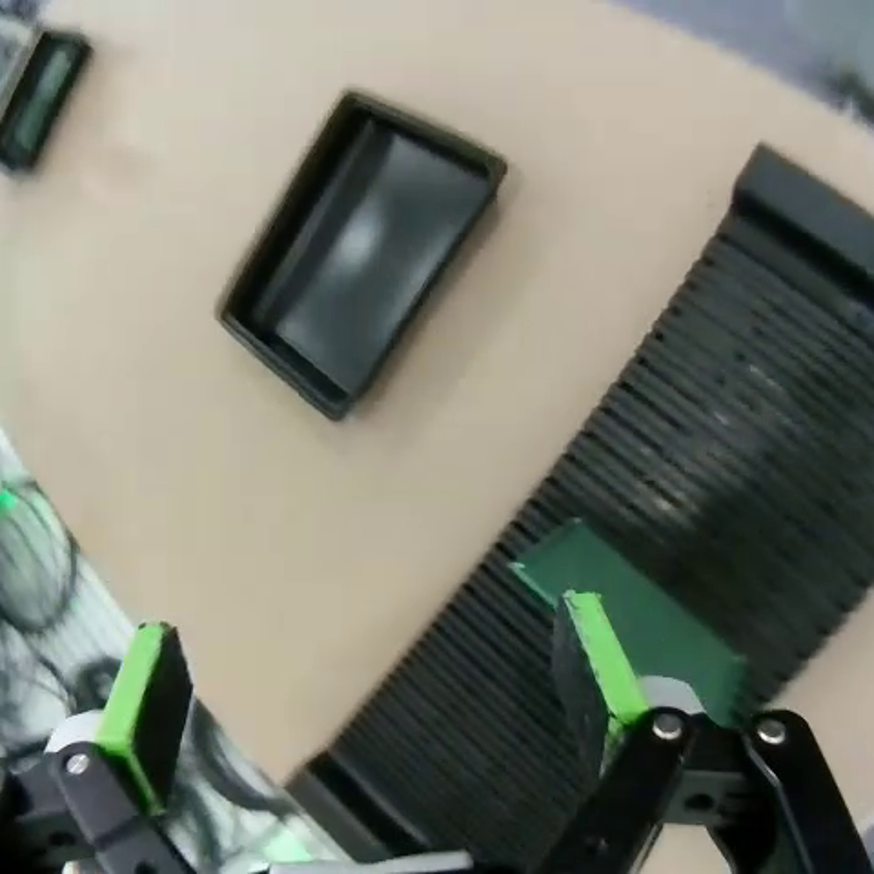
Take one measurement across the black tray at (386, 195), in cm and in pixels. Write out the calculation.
Physical size: about 18.8 cm
Edge pixels: (282, 377), (429, 125)
Size in pixels = sqrt((429 - 282)^2 + (377 - 125)^2) = 292 px
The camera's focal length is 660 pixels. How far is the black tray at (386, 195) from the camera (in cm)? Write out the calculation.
Distance from the camera = focal length * physical size / size in pixels = 660 * 18.8 / 292 = 42.5 cm
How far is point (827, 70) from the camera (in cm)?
84.0
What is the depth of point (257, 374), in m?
0.472
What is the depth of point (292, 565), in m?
0.458
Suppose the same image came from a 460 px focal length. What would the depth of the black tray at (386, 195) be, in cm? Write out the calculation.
Distance from the camera = focal length * physical size / size in pixels = 460 * 18.8 / 292 = 29.6 cm
